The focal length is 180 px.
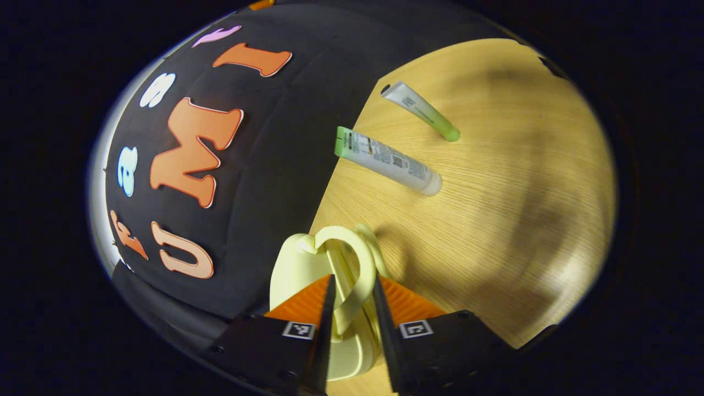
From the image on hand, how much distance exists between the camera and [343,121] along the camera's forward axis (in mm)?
596

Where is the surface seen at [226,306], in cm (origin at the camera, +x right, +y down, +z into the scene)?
(-64.2, 61.6, 55.0)

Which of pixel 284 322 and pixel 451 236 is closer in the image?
pixel 284 322

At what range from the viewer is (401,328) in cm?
6.0

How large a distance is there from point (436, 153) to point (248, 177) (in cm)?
54.6

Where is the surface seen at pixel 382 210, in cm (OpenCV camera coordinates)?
(5.4, 2.2, 30.1)

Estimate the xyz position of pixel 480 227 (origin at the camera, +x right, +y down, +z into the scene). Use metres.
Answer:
(0.124, 0.030, 0.133)

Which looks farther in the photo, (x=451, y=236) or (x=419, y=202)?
(x=419, y=202)

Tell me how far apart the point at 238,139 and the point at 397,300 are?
60.9 centimetres

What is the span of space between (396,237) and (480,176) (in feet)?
0.49

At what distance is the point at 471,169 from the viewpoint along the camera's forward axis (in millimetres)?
159

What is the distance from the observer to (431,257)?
17.4cm

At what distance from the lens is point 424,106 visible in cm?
14.9

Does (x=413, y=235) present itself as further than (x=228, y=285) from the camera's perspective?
No

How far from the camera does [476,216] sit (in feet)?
0.46

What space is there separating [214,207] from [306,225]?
1.197ft

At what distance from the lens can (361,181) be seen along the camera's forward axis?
435mm

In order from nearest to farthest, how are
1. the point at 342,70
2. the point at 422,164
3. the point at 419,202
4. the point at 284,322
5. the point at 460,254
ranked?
1. the point at 284,322
2. the point at 460,254
3. the point at 422,164
4. the point at 419,202
5. the point at 342,70

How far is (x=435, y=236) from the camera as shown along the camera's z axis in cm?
18.0

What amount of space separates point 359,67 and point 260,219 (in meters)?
0.78

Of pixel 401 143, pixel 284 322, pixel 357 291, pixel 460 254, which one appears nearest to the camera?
pixel 284 322

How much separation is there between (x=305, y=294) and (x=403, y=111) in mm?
397

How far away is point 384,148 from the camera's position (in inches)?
6.62
